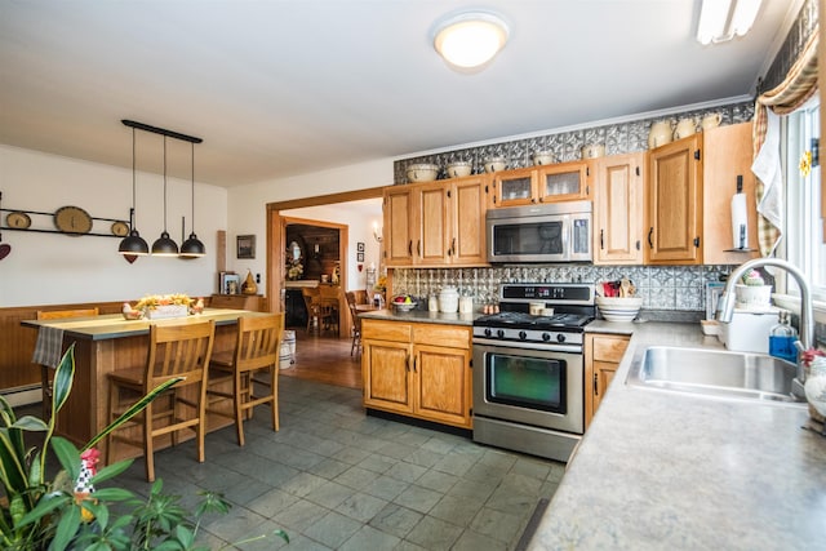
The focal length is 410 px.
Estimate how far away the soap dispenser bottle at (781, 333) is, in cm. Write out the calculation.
Edge pixels: (783, 310), (783, 359)
True span ≈ 19.1 cm
Span in pixels = 359 − 310 = 49 px
Depth = focal length × true span / span in pixels = 410 × 19.1 / 49 = 159.8 cm
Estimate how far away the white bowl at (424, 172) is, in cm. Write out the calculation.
Edge pixels: (406, 173), (438, 171)
True span ≈ 28.3 cm
Span in pixels = √((438 − 406)² + (173 − 171)²) = 32 px
Depth = focal length × true span / span in pixels = 410 × 28.3 / 32 = 362.6 cm
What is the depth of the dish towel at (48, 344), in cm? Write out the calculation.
Edge pixels: (53, 326), (44, 366)
True span ≈ 27.5 cm
Span in pixels = √((53 − 44)² + (366 − 326)²) = 41 px
Depth = focal length × true span / span in pixels = 410 × 27.5 / 41 = 275.0 cm
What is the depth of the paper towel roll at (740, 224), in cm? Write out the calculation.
Edge pixels: (738, 192), (740, 249)
True span ≈ 30.7 cm
Span in pixels = √((740 − 738)² + (249 − 192)²) = 57 px
Depth = focal length × true span / span in pixels = 410 × 30.7 / 57 = 220.8 cm
